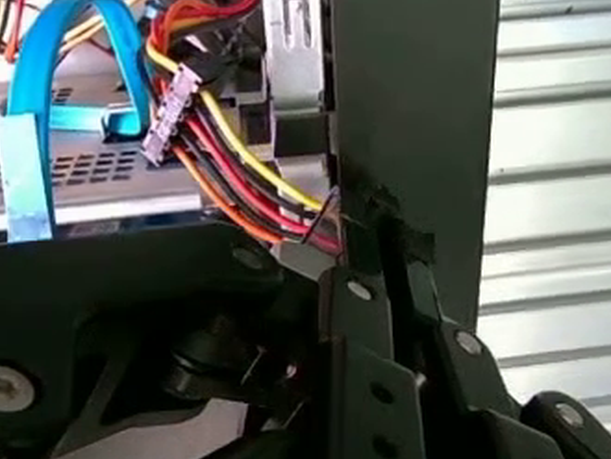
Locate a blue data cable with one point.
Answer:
[32,115]

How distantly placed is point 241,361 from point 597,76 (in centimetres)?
30.4

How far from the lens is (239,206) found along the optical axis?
0.16 metres

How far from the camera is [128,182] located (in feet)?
0.70

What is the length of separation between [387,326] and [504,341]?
330mm

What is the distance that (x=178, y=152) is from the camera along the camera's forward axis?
16.2 centimetres

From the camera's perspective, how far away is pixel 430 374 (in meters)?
0.12

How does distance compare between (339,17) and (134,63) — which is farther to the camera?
(134,63)

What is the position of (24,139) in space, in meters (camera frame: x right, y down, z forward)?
(-0.054, -0.017, 0.143)

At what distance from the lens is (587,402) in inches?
17.79

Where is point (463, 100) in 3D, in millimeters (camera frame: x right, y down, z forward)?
(36, -29, 167)

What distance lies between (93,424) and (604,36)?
0.33 meters

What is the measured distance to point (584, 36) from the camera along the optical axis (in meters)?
0.35

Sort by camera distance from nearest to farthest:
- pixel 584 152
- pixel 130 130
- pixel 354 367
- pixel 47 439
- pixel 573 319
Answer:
pixel 47 439, pixel 354 367, pixel 130 130, pixel 584 152, pixel 573 319

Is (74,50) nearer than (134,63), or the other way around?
(134,63)

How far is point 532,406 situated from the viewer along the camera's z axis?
0.386ft

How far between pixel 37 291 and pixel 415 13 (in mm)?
105

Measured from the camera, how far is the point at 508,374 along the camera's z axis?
43.7 centimetres
